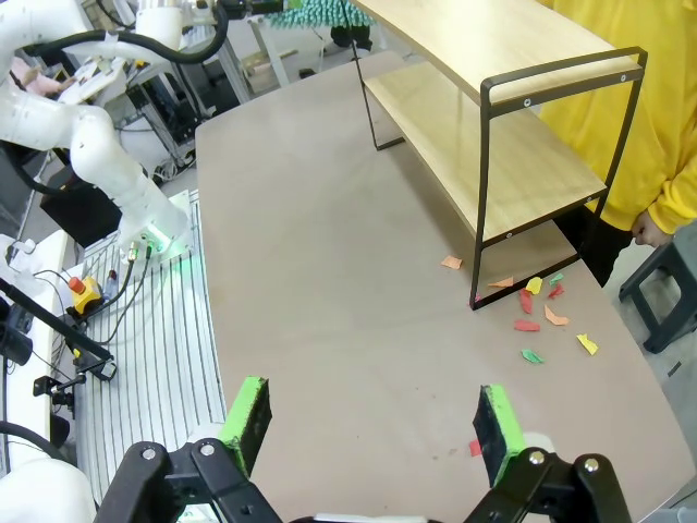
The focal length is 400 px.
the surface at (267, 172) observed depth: 875 millimetres
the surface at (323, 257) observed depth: 684 millimetres
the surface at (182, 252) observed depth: 944 millimetres
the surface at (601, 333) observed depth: 438 millimetres
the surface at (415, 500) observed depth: 429 millimetres
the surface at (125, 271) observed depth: 1030 millimetres
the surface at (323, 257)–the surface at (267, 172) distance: 310 millimetres
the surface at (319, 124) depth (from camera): 898 millimetres
